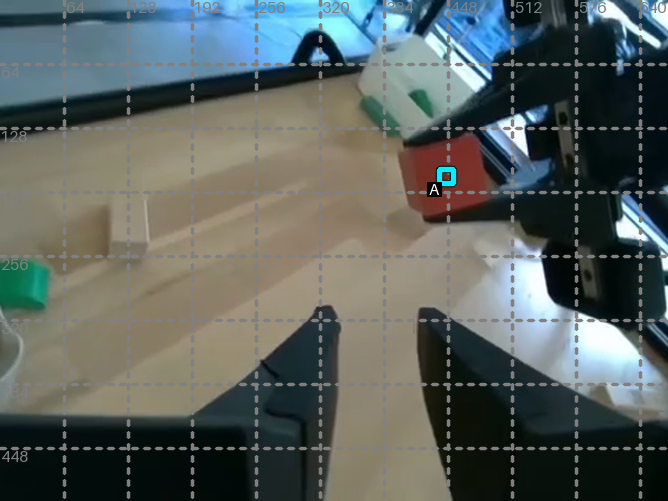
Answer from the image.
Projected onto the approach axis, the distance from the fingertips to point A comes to 10.2 centimeters.
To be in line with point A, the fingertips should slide 4.0 centimeters right.
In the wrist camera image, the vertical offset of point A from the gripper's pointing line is 2.1 centimeters up.
